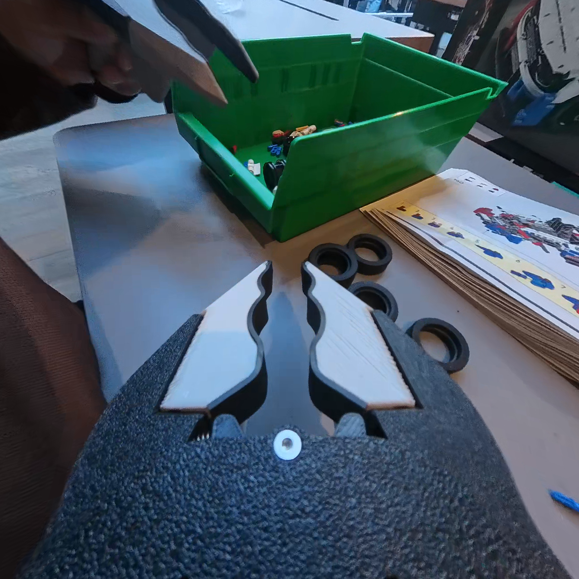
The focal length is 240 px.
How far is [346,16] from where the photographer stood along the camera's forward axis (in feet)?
1.94

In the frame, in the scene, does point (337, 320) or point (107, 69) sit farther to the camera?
point (107, 69)

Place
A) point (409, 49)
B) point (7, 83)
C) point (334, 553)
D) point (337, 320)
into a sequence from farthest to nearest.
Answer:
point (409, 49) > point (7, 83) > point (337, 320) > point (334, 553)

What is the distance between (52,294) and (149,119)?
1.058 feet

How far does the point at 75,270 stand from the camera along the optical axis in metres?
1.01

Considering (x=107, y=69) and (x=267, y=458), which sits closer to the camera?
(x=267, y=458)

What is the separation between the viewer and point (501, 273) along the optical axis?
8.01 inches

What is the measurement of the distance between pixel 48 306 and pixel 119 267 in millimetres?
57

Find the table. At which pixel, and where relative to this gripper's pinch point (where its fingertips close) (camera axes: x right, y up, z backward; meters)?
(156, 235), offset (-0.128, 0.039, -0.083)

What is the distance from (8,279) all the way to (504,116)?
2.220ft

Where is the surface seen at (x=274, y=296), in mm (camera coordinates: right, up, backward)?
(-13, -6, -208)

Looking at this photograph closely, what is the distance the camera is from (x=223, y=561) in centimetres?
3.8

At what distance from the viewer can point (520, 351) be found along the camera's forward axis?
0.20 m

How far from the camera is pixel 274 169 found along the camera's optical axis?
0.26m

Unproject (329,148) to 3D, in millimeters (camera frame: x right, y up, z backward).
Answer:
(28, 100, -173)

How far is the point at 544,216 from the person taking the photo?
0.874 feet

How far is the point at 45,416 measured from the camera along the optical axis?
5.08 inches

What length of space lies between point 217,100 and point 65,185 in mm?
213
